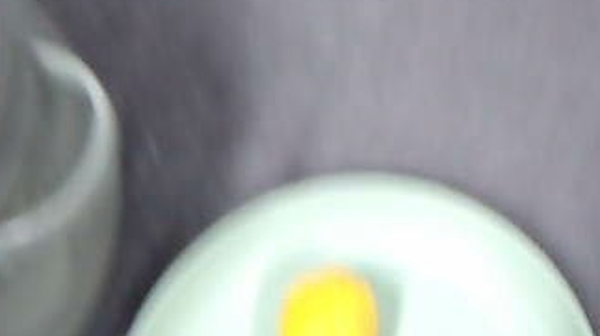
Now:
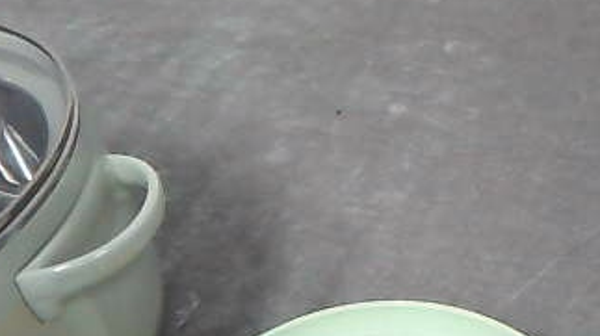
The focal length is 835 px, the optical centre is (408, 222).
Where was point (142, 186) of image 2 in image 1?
[85, 98]
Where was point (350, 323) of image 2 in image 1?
[331, 199]
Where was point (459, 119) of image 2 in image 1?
out of view
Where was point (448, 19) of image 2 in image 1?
out of view
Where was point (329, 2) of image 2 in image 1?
out of view
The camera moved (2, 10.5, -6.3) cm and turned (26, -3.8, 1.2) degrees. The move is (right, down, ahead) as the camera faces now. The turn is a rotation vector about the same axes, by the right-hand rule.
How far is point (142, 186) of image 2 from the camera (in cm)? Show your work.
In image 1: (85, 98)
Lens distortion: small
Corrected for the turn = (85, 98) rotated by (-26, 3.8, -1.2) degrees = (138, 491)
Parallax in y = 491 - 186 = 305 px
Pixels from centre = 491 - 222 = 269 px
Depth = (focal length * move down - pixels from centre * move ahead) / parallax = (835 * 10.5 - 269 * (-6.3)) / 305 = (8767.5 - (-1694.7)) / 305 = 10462.2 / 305 = 34.3 cm
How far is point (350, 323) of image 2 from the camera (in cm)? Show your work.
In image 1: (331, 199)
Lens distortion: small
Corrected for the turn = (331, 199) rotated by (-26, 3.8, -1.2) degrees = (387, 602)
Parallax in y = 602 - 323 = 279 px
Pixels from centre = 602 - 222 = 380 px
Depth = (focal length * move down - pixels from centre * move ahead) / parallax = (835 * 10.5 - 380 * (-6.3)) / 279 = (8767.5 - (-2394)) / 279 = 11161.5 / 279 = 40.0 cm
